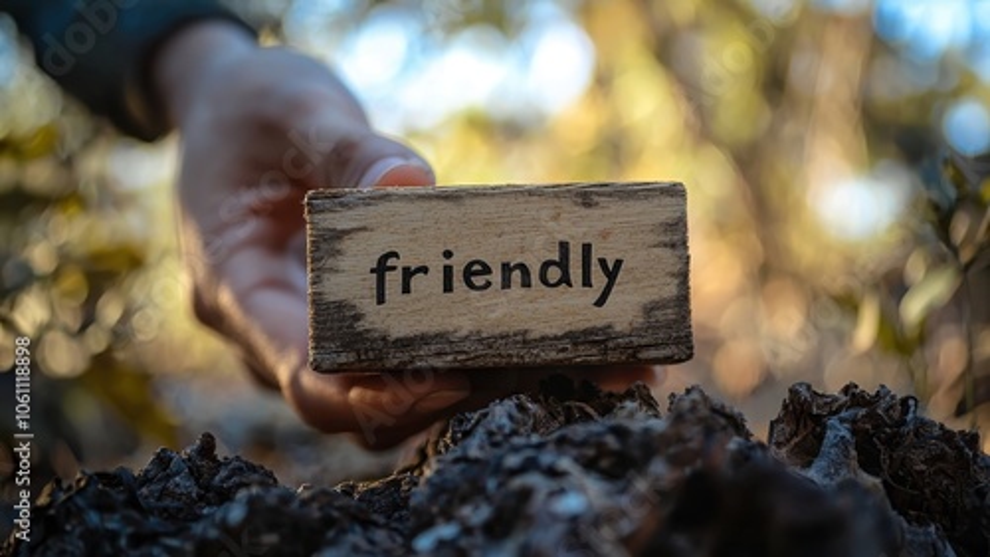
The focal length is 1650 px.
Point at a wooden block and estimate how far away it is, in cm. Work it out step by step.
Pixel: (497, 278)
Edges: (311, 282), (688, 270)
Size in the image = √((688 − 311)² + (282 − 270)²) = 377 px
Actual size ≈ 10.3 cm
Distance = focal length × actual size / size in the image = 1650 × 10.3 / 377 = 45.1 cm
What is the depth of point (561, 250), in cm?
45.3
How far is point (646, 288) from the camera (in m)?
0.455
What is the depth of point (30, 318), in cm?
66.0
